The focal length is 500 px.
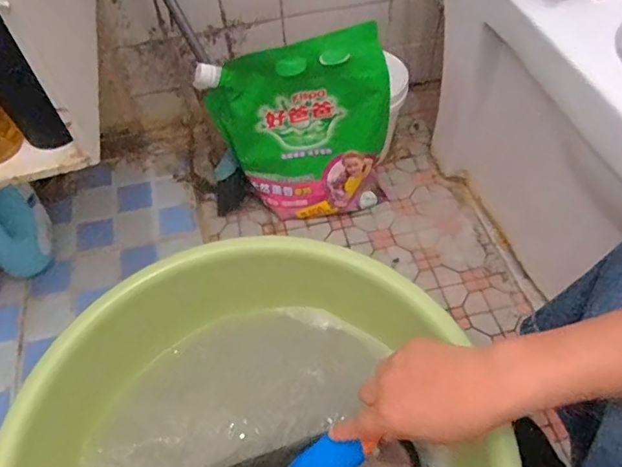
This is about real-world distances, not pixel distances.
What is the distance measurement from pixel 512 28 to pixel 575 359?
0.503 metres

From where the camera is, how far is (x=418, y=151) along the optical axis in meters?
1.057

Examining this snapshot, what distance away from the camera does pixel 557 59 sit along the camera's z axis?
582mm

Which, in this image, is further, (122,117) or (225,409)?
(122,117)

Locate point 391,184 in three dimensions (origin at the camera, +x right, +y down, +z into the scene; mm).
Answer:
(163, -100, 1019)

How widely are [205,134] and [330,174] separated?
1.073 ft

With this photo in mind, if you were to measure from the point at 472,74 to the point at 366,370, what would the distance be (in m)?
0.533

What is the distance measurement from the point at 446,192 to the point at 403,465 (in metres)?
0.633

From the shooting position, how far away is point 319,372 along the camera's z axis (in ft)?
1.738

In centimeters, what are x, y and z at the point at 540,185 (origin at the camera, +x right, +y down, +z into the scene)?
(35.2, -7.3, 77.3)

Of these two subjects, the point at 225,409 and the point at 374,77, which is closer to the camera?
the point at 225,409

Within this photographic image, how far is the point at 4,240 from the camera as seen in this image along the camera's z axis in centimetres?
78.8

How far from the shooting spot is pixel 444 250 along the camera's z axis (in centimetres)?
90.8

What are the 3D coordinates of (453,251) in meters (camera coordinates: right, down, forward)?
(0.257, 0.033, 0.907)

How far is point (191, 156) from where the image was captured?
1.049 meters

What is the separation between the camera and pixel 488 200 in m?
0.933

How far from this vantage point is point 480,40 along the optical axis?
0.757 meters

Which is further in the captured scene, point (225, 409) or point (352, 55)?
point (352, 55)

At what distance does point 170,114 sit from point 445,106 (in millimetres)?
568

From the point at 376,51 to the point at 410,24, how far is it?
1.106 ft

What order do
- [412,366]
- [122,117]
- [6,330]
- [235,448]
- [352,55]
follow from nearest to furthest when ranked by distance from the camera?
[412,366]
[235,448]
[352,55]
[6,330]
[122,117]

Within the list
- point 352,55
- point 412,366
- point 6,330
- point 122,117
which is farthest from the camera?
point 122,117

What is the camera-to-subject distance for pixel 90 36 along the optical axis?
2.220ft
